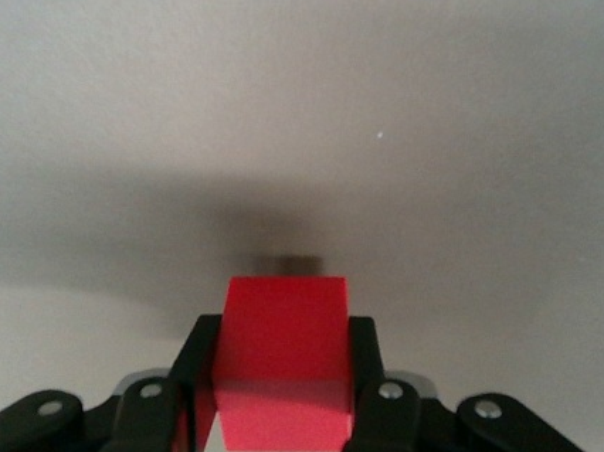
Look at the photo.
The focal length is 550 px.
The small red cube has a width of 3.3 cm.
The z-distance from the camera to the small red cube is 13.1 cm.
